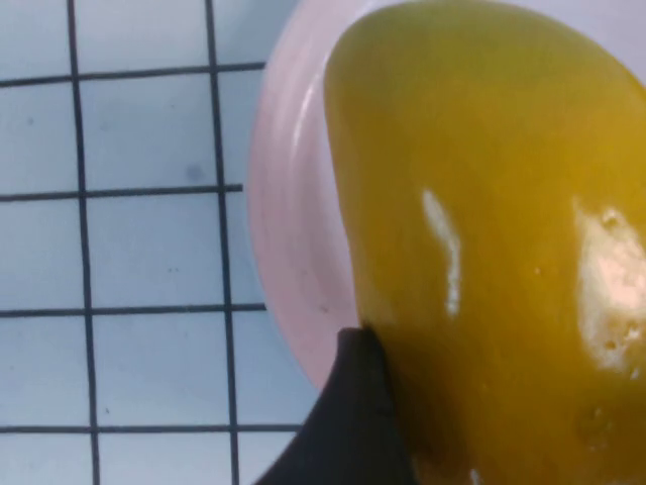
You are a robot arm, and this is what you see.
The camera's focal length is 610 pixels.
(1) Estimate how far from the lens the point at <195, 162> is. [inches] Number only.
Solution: 8.1
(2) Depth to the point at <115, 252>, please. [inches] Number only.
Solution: 8.2
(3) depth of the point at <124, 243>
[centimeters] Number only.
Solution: 20.8
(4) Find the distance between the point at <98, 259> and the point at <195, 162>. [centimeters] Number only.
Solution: 4.7
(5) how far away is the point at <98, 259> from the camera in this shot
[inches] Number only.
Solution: 8.2
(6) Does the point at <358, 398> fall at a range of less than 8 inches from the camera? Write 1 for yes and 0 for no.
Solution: 1
